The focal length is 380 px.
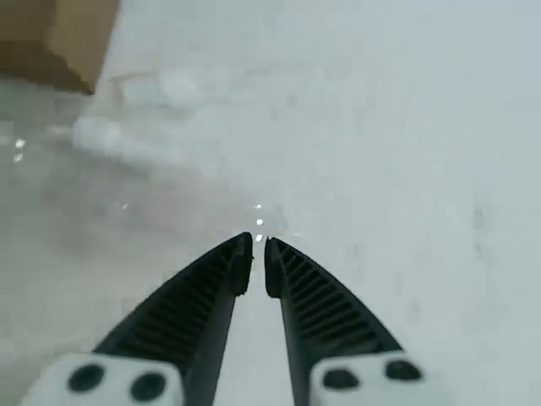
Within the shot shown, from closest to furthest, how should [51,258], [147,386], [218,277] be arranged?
[147,386] < [218,277] < [51,258]

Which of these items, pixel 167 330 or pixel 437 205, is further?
pixel 437 205

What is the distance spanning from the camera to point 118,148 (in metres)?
0.222

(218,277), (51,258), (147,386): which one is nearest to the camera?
(147,386)

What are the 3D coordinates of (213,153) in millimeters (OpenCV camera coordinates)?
(-40, -30, 234)

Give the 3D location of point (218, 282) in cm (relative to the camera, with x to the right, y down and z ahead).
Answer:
(-1.8, 2.4, 11.4)

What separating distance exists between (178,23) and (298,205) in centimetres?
14.6

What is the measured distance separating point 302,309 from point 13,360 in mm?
178

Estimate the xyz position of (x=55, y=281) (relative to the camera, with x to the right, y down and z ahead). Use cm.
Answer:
(-11.9, 4.2, 20.5)

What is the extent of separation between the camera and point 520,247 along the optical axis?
0.790 ft

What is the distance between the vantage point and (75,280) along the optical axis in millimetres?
205

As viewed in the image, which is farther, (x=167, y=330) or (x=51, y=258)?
(x=51, y=258)

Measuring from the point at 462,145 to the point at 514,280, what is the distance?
9.1 cm

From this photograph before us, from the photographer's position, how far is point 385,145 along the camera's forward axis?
247 mm

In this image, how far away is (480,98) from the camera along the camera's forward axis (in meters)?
0.262

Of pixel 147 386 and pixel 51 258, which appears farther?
pixel 51 258

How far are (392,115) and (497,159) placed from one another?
0.075 m

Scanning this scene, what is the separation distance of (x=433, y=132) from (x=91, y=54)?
0.213 metres

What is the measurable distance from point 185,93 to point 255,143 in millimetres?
55

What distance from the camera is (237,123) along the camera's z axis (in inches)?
9.49

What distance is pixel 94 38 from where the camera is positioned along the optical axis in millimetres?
215

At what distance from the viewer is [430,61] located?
0.265 meters

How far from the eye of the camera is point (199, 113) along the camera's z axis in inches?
9.41
